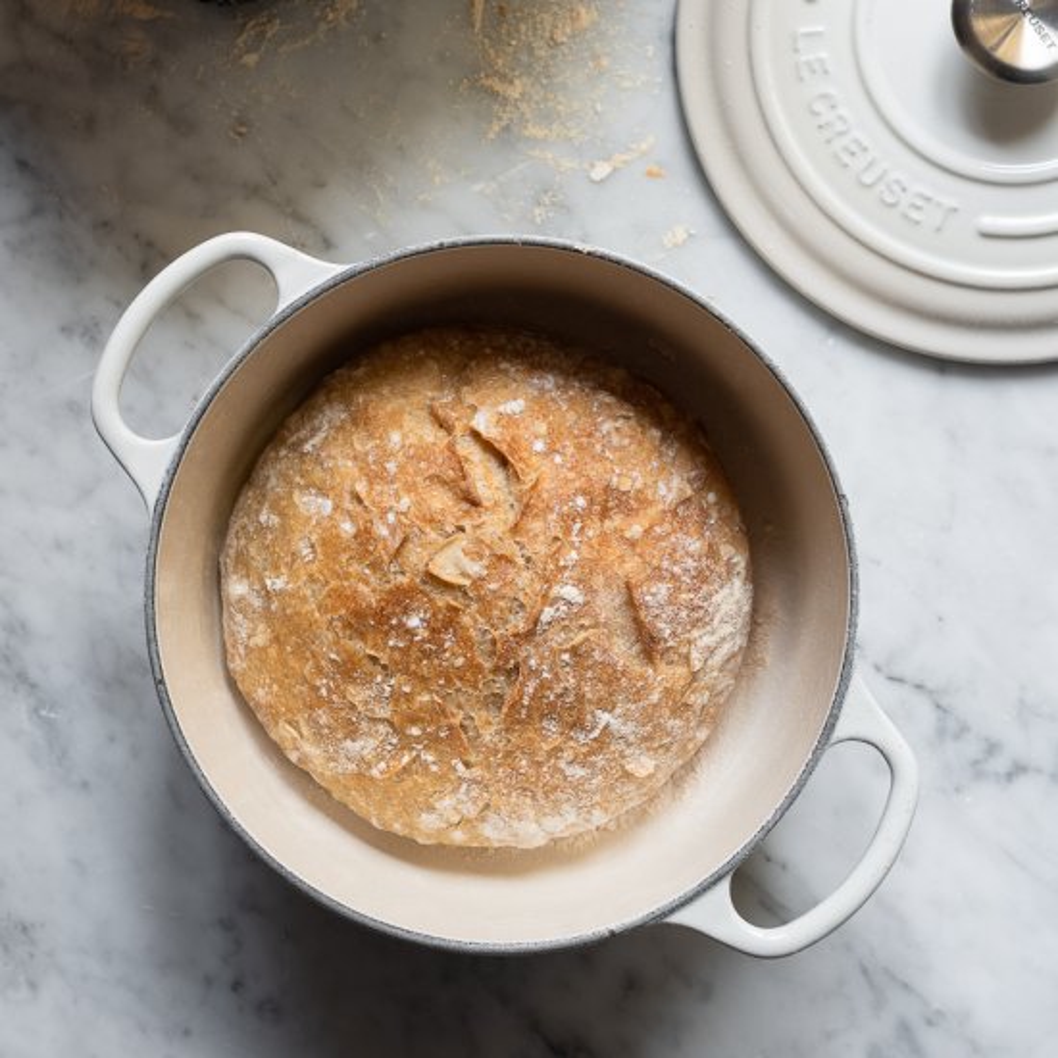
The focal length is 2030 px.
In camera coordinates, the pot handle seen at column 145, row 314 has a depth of 70.8 centimeters.
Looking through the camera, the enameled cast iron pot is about 78.9 centimeters away.
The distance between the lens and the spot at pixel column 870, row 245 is 79.5 centimeters.
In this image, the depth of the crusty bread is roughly 72.8 centimeters.
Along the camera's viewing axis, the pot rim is 72.3 centimeters out.
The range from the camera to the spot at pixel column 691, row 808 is 78.9 centimeters.
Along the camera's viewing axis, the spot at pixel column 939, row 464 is 80.8 centimeters out.
